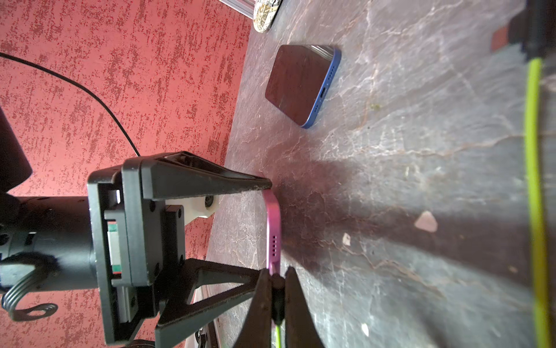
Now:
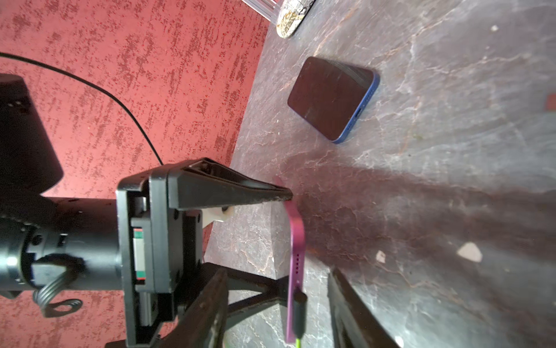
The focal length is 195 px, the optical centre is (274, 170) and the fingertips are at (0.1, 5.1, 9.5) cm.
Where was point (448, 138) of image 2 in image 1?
[402, 102]
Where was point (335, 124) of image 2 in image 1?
[303, 108]
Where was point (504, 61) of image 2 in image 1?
[450, 8]
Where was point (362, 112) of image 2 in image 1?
[327, 91]
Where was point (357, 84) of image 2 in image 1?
[320, 62]
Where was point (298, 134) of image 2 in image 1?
[276, 125]
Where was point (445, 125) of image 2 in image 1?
[399, 89]
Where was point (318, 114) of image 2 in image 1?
[290, 101]
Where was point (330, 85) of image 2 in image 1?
[298, 69]
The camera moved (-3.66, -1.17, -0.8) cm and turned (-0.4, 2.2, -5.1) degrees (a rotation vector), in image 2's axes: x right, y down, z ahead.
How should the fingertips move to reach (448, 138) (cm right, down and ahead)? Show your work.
Match in image 1: (402, 102)
Lens distortion: small
With the camera's turn undone = (402, 102) rotated by (0.4, -2.2, 5.1) degrees = (397, 113)
Disparity in x = 397 - 448 = -51 px
Pixels from centre = 397 - 274 = 123 px
Depth = (focal length * move right - pixels from centre * move ahead) / disparity = (195 * (-3.66) - 123 * (-0.8)) / (-51) = (-713.7 - (-98.4)) / (-51) = -615.3 / (-51) = 12.1 cm
Right of the camera = (x - centre x) * depth / focal length = (448 - 274) * 12.1 / 195 = 10.8 cm
Down from the camera = (y - centre y) * depth / focal length = (138 - 170) * 12.1 / 195 = -2.0 cm
Offset = (right, down, depth) - fingertips = (10.8, -2.0, 12.1) - (0.1, 5.1, 9.5) = (10.7, -7.1, 2.6) cm
Between the fingers? no
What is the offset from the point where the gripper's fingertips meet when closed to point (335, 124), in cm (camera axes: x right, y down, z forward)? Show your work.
Match in image 1: (303, 108)
Lens distortion: small
With the camera's turn undone = (303, 108) rotated by (0.4, -2.2, 5.1) degrees = (301, 109)
Disparity in x = 301 - 335 = -34 px
Pixels from centre = 301 - 274 = 27 px
Depth = (focal length * move right - pixels from centre * move ahead) / disparity = (195 * (-3.66) - 27 * (-0.8)) / (-34) = (-713.7 - (-21.6)) / (-34) = -692.1 / (-34) = 20.4 cm
Right of the camera ~ 6.4 cm
Down from the camera ~ -4.4 cm
Offset = (right, down, depth) - fingertips = (6.4, -4.4, 20.4) - (0.1, 5.1, 9.5) = (6.3, -9.5, 10.9) cm
Between the fingers? no
